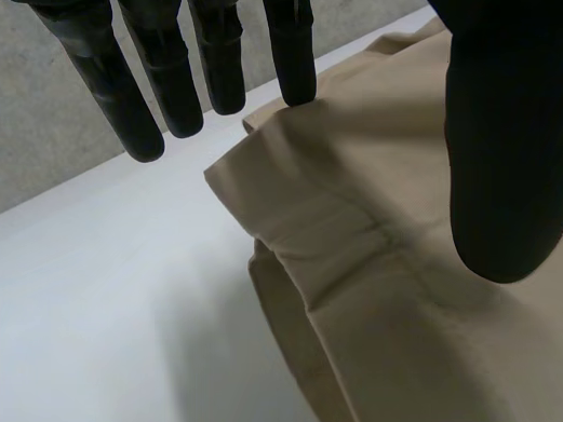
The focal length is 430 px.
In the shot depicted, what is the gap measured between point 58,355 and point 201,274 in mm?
90

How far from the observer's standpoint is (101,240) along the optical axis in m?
0.365

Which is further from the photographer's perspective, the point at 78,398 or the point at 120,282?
the point at 120,282

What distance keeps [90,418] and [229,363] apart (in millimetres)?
67

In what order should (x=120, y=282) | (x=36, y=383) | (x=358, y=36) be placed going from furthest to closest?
1. (x=358, y=36)
2. (x=120, y=282)
3. (x=36, y=383)

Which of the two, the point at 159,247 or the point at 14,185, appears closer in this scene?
the point at 159,247

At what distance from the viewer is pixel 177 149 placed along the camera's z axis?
53.7 centimetres

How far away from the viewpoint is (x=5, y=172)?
617 millimetres

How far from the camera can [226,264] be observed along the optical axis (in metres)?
0.254

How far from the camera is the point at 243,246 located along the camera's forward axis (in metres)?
0.265

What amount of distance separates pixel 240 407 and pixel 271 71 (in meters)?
0.628

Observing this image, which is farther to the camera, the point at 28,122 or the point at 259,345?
the point at 28,122

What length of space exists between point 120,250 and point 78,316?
72mm

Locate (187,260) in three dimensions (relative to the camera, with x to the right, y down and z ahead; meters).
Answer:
(-0.061, 0.032, 0.276)

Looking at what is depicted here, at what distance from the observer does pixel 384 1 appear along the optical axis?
746 millimetres

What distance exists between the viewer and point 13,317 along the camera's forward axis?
300mm

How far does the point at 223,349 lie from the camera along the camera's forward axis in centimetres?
19.4

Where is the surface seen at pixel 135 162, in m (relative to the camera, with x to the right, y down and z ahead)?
(-0.192, -0.064, 0.566)

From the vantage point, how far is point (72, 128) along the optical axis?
63.1 centimetres

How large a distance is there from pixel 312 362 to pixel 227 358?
43 millimetres

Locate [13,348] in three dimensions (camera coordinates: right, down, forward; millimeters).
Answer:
(-166, 85, 263)

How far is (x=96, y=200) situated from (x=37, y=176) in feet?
0.732

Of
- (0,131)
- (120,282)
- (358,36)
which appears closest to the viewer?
(120,282)
